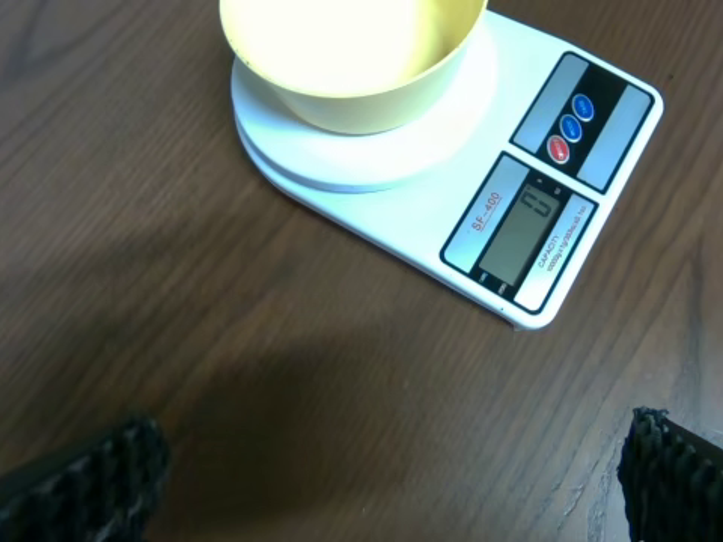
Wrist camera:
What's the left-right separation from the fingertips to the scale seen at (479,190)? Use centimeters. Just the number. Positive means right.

+4.2

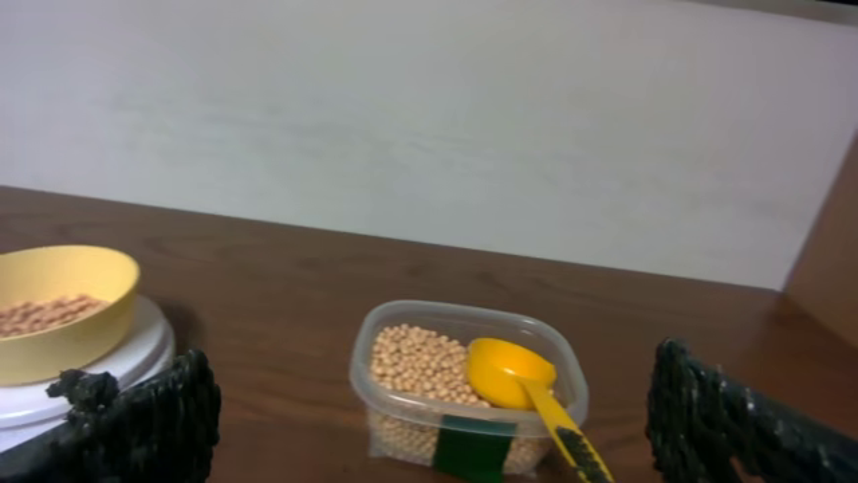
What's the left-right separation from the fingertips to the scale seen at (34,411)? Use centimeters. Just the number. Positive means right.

-23.9

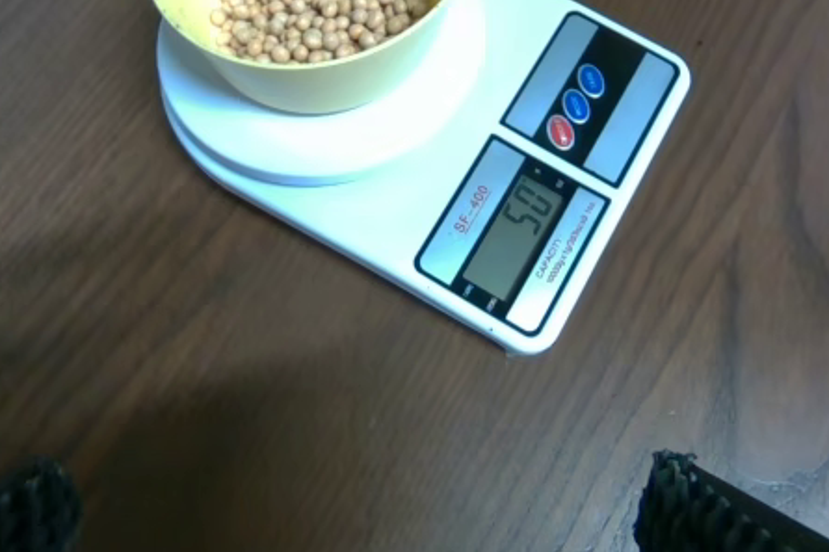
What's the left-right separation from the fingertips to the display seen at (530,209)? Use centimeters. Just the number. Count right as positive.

+6.8

